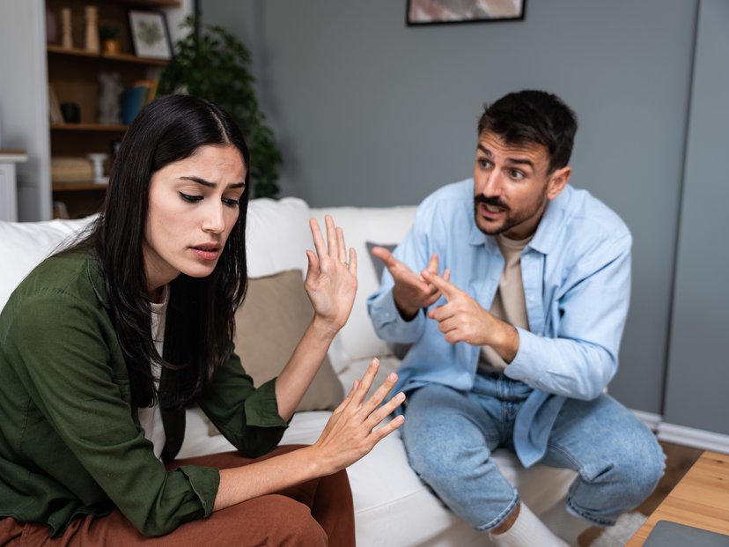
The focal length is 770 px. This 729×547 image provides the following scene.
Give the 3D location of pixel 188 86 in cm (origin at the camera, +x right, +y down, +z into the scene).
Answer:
(-82, -87, 361)

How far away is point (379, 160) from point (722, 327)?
165 cm

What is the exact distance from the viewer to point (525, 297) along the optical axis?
1.83 metres

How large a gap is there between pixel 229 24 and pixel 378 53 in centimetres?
88

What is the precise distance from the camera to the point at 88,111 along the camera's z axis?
420 cm

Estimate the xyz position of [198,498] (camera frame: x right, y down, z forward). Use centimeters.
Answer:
(-23, 31, 107)

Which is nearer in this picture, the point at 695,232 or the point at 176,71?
the point at 695,232

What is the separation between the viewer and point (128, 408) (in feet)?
3.50

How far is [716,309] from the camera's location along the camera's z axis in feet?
9.12

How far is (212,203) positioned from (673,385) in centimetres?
230

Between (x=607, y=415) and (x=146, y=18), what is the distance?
10.9 ft

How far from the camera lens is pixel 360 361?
231 cm

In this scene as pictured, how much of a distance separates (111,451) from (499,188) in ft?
3.46

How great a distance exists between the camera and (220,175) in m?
1.11

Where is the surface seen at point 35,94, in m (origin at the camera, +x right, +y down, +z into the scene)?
(-1.49, -0.81, 3.48)

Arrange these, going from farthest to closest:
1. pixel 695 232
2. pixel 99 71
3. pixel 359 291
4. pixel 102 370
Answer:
1. pixel 99 71
2. pixel 695 232
3. pixel 359 291
4. pixel 102 370

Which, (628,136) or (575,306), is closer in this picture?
(575,306)

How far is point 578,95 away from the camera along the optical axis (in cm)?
307

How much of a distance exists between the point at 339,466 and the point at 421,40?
267cm

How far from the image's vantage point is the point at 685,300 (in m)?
2.83

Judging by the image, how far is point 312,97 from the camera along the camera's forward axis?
3.83m

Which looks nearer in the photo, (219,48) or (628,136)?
(628,136)

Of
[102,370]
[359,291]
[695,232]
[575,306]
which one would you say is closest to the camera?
[102,370]
